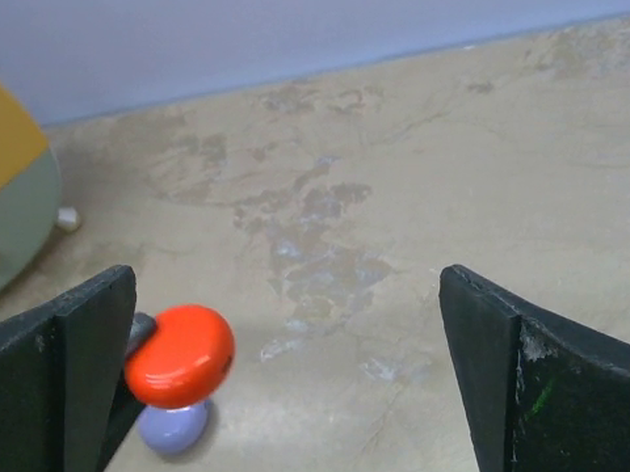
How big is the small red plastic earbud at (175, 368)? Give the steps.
True size ≈ 4.7 cm
Edge pixels: (151, 405), (215, 311)
Size in pixels = √((215 - 151)² + (405 - 311)²) = 114 px
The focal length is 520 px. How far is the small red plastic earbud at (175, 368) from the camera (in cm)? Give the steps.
Distance = focal length · true size / size in pixels = 520 · 4.7 / 114 = 21.4 cm
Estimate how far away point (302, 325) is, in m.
0.379
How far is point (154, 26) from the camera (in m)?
0.598
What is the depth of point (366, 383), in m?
0.337
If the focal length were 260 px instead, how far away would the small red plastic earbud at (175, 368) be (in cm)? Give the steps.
Distance = focal length · true size / size in pixels = 260 · 4.7 / 114 = 10.7 cm
